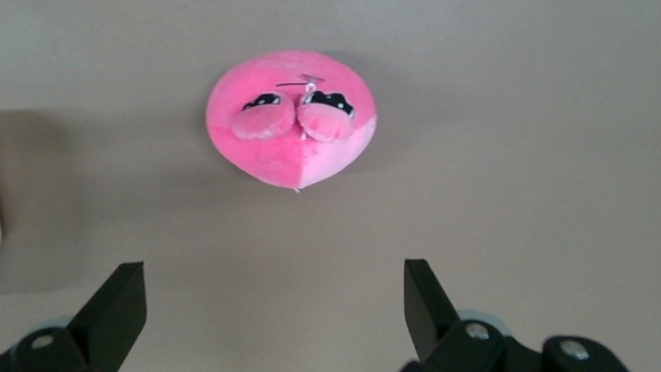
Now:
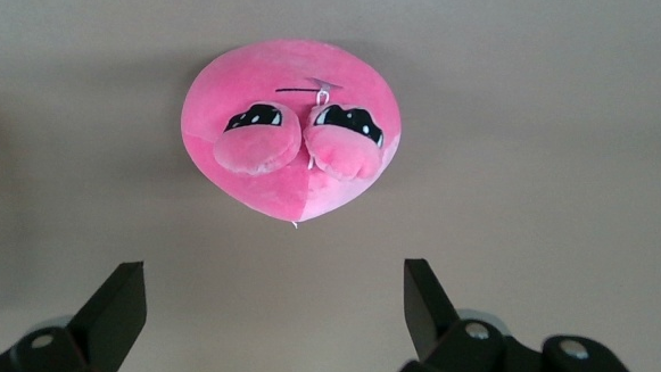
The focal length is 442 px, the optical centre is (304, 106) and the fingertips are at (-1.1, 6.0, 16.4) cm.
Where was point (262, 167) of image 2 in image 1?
[267, 131]
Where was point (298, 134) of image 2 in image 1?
[292, 110]
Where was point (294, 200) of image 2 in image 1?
[293, 167]
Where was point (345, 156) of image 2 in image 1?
[325, 123]
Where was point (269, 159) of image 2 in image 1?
[271, 126]
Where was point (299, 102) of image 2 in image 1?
[293, 92]
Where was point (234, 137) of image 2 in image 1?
[247, 114]
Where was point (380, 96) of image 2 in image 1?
[356, 87]
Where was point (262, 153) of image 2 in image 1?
[266, 122]
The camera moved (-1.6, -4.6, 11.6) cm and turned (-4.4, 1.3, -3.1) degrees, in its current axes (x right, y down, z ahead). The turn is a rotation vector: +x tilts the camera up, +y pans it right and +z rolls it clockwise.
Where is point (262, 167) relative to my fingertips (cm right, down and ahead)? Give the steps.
Match in image 1: (267, 131)
Lens distortion: small
Corrected for the turn = (267, 131) rotated by (4.4, -1.3, 3.1) degrees = (257, 95)
Parallax in y = 95 − 167 = -72 px
Pixels from centre = 95 − 106 = -11 px
Depth = (focal length × move down − pixels from centre × move ahead) ÷ parallax = (442 × (-4.6) − (-11) × 11.6) ÷ (-72) = (-2033.2 − (-127.6)) ÷ (-72) = -1905.6 ÷ (-72) = 26.5 cm
Right of the camera = (x − centre x) × depth ÷ focal length = (262 − 304) × 26.5 ÷ 442 = -2.5 cm
Down from the camera = (y − centre y) × depth ÷ focal length = (167 − 106) × 26.5 ÷ 442 = 3.7 cm
Offset = (right, down, depth) − fingertips = (-2.5, 3.7, 26.5) − (-1.1, 6.0, 16.4) = (-1.4, -2.3, 10.1) cm
Between the fingers? no
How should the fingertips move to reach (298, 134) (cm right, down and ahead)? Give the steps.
Match in image 1: (292, 110)
Lens distortion: small
Corrected for the turn = (292, 110) rotated by (4.4, -1.3, 3.1) degrees = (283, 75)
Parallax in y = 75 − 134 = -59 px
Pixels from centre = 75 − 106 = -31 px
Depth = (focal length × move down − pixels from centre × move ahead) ÷ parallax = (442 × (-4.6) − (-31) × 11.6) ÷ (-59) = (-2033.2 − (-359.6)) ÷ (-59) = -1673.6 ÷ (-59) = 28.4 cm
Right of the camera = (x − centre x) × depth ÷ focal length = (298 − 304) × 28.4 ÷ 442 = -0.4 cm
Down from the camera = (y − centre y) × depth ÷ focal length = (134 − 106) × 28.4 ÷ 442 = 1.8 cm
Offset = (right, down, depth) − fingertips = (-0.4, 1.8, 28.4) − (-1.1, 6.0, 16.4) = (0.7, -4.2, 12.0) cm
Between the fingers? no
